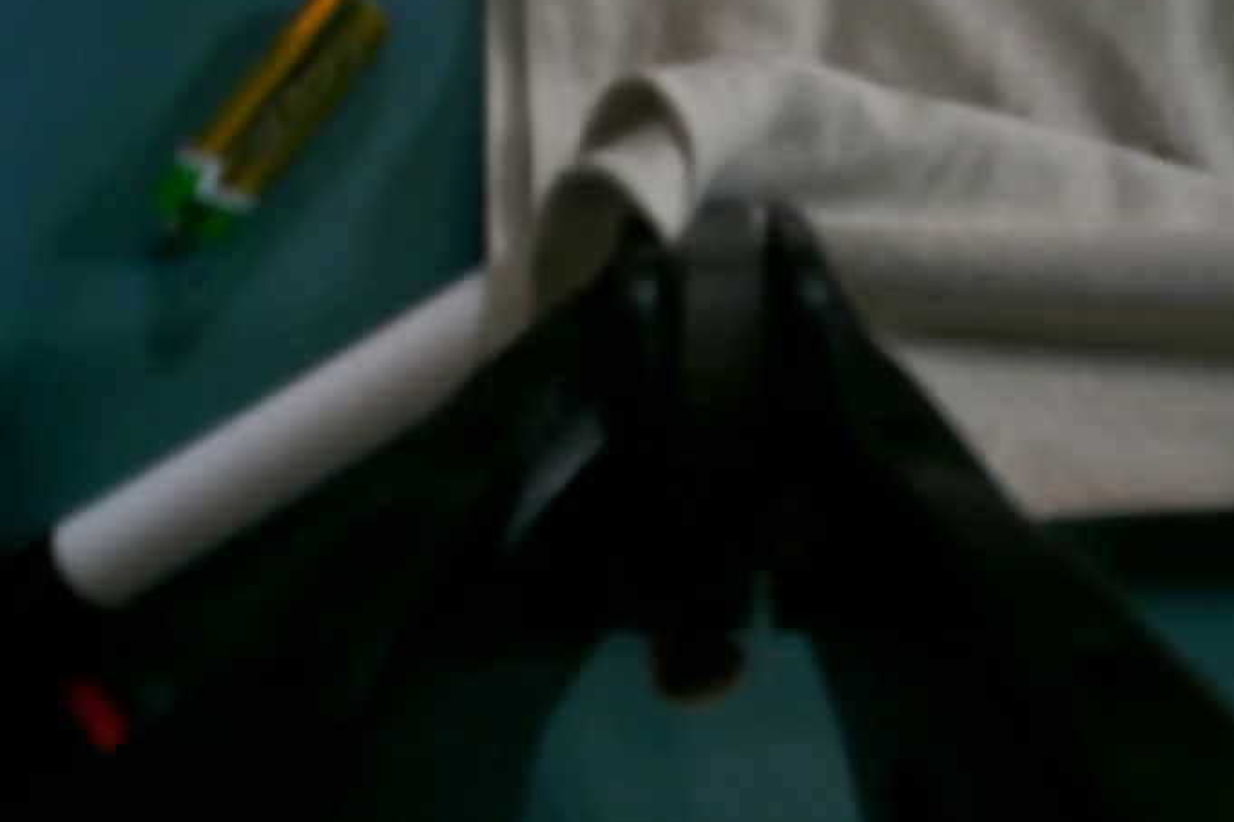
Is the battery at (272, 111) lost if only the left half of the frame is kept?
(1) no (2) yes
(1)

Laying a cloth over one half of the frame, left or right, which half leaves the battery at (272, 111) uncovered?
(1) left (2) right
(2)

